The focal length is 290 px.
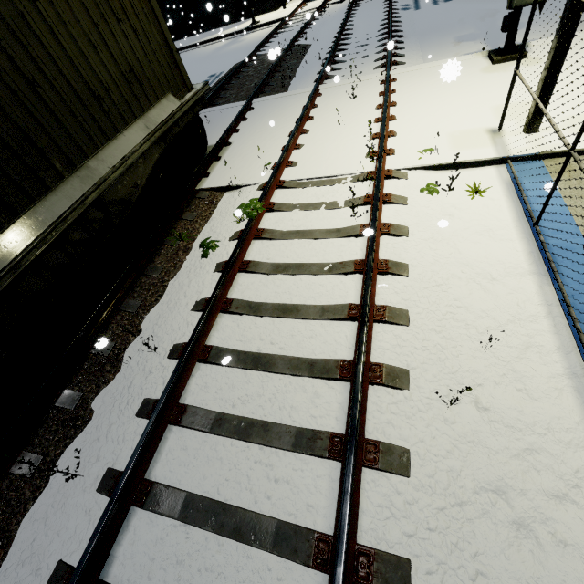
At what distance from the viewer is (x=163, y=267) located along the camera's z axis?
5.31 meters

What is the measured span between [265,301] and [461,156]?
4.28 metres

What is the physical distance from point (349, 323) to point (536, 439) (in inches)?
77.1

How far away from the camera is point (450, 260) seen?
3943 mm

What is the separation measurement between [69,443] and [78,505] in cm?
85

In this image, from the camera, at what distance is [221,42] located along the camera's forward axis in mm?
21062

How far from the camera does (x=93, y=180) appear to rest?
14.5 ft

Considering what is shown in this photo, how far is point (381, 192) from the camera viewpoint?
4934 millimetres

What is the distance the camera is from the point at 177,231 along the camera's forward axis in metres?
5.92

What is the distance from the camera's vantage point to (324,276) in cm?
417

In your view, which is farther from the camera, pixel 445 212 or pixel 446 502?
pixel 445 212

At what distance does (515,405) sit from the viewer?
272cm

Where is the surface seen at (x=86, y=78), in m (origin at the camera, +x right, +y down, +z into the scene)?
(-3.13, -3.24, 4.44)

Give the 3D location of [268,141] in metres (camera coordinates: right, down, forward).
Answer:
(-0.59, -3.83, 7.46)

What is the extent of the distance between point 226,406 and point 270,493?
1.00 metres

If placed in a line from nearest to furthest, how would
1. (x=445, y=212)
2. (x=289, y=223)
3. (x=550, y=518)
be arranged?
(x=550, y=518), (x=445, y=212), (x=289, y=223)

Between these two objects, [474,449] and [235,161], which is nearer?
[474,449]

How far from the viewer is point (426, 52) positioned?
9.61 meters

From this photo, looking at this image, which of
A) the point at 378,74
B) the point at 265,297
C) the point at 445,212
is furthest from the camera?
the point at 378,74

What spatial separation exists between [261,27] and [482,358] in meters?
26.2

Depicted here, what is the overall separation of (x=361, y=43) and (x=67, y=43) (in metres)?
11.4

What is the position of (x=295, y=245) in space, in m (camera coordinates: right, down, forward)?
(0.05, -0.75, 4.75)

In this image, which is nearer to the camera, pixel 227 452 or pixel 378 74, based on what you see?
pixel 227 452
